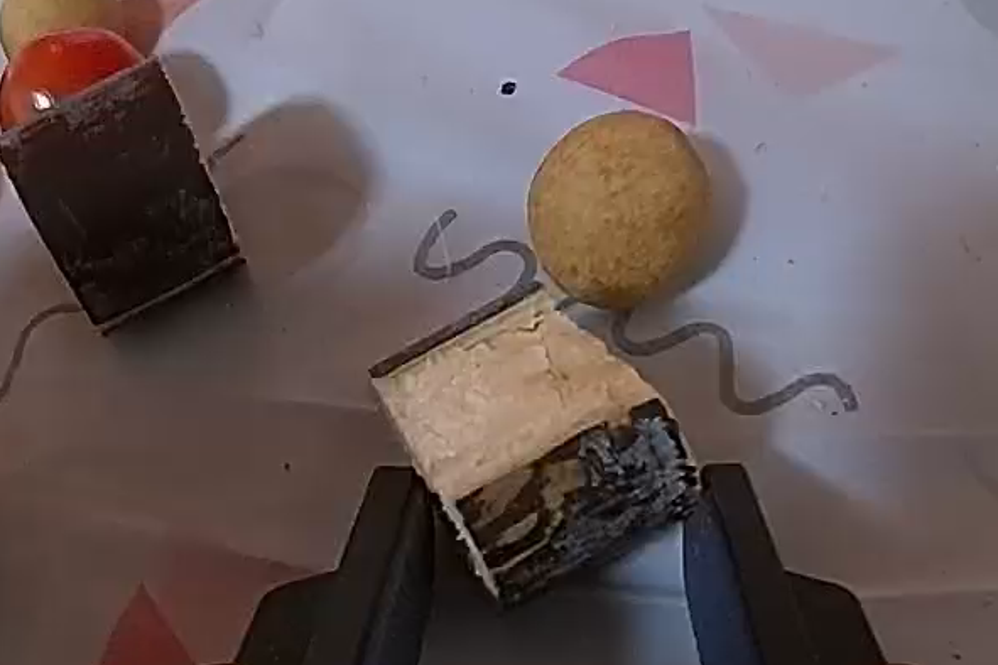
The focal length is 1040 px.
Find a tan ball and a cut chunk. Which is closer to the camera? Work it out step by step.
Tan ball: at (622, 213), depth: about 13.9 cm
Cut chunk: at (537, 449), depth: about 10.7 cm
Comparison: 10.7 < 13.9
Closer to the camera: cut chunk
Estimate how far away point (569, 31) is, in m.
0.19
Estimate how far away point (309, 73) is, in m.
0.19
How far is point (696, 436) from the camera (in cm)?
13.3
